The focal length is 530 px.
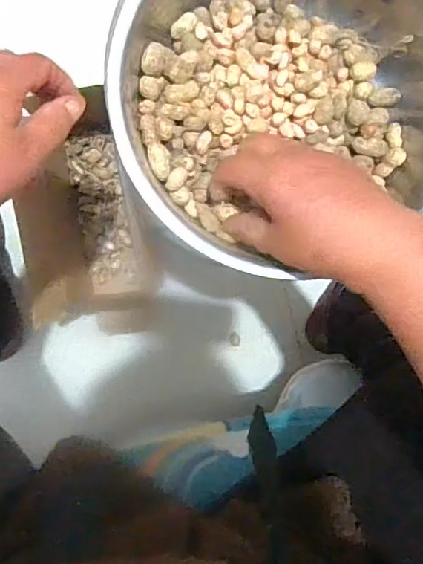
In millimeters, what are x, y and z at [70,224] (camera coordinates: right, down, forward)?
(-187, -77, 702)

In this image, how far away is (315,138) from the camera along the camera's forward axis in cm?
39.6

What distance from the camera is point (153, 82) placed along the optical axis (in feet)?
1.219

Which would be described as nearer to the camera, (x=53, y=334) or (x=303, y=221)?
(x=303, y=221)

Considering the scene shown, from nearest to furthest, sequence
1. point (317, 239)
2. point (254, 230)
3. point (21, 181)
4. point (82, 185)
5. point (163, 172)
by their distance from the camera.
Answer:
point (21, 181) → point (317, 239) → point (254, 230) → point (163, 172) → point (82, 185)

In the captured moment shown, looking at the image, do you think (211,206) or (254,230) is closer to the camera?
(254,230)

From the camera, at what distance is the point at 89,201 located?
0.692m

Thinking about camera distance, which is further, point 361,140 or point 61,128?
point 361,140

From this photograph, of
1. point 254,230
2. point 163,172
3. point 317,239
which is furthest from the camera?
point 163,172

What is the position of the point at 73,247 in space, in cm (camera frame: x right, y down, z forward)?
(-18.4, -4.6, 70.4)

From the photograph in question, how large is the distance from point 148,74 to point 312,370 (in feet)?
1.399

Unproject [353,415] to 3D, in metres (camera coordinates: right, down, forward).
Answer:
(0.114, 0.106, 0.427)

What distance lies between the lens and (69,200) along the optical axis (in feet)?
2.273

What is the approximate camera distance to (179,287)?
29.45 inches

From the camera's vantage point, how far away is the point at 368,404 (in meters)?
0.421

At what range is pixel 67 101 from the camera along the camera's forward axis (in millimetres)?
300

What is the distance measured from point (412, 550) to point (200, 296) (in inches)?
18.14

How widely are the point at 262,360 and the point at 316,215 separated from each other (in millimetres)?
494

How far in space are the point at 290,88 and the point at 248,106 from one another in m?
0.039

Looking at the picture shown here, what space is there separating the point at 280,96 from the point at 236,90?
0.115 feet

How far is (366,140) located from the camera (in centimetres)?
40.1

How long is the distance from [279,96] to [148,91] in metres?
0.098

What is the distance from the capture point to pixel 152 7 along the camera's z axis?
0.375m
